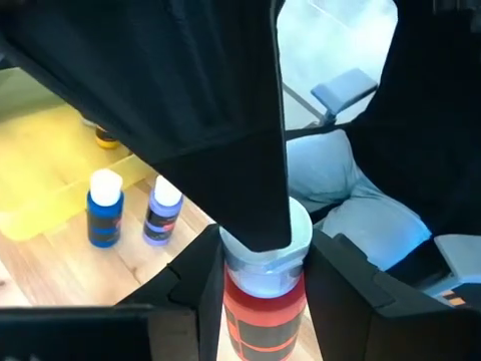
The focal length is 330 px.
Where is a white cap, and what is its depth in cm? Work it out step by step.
Location: (105, 189)
Edge pixels: (106, 168), (106, 206)
Size in the image = 206 − 168 = 38 px
True size ≈ 3.4 cm
Distance = focal length × true size ÷ size in the image = 330 × 3.4 ÷ 38 = 29.5 cm
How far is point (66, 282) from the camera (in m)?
0.321
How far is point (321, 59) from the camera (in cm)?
242.4
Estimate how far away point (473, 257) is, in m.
0.651
